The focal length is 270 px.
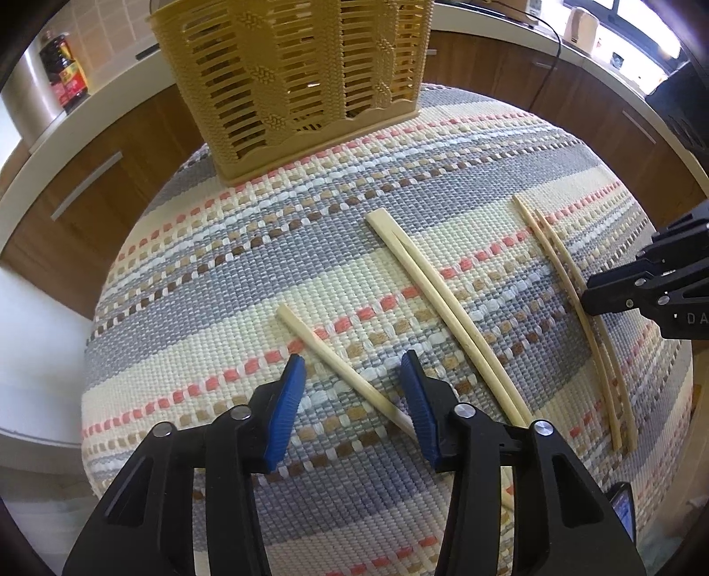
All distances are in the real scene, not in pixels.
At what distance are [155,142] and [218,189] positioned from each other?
17.7cm

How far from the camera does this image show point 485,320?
0.437 feet

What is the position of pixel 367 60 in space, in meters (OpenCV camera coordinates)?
(0.009, -0.156, 0.133)

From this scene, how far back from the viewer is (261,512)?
0.098m

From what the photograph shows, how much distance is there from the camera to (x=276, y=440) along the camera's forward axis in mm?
71

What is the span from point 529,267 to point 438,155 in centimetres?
10.6

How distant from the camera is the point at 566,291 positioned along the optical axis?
137 millimetres

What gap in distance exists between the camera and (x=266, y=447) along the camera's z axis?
0.213 ft

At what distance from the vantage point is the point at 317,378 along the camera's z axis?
4.93 inches

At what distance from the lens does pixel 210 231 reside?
0.527ft

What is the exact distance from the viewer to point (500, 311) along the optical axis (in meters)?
0.135

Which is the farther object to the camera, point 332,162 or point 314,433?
point 332,162

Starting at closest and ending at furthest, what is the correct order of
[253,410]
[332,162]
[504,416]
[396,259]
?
[253,410] < [504,416] < [396,259] < [332,162]

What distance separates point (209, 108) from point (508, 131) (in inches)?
10.02

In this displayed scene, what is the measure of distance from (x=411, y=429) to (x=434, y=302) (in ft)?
0.209

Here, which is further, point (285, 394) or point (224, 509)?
point (285, 394)

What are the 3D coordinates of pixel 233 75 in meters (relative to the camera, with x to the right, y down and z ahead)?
(-0.068, -0.122, 0.105)

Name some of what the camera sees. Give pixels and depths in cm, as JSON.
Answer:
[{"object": "striped woven mat", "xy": [248, 284], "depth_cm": 14.5}, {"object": "yellow basket", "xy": [293, 75], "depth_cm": 12.2}]
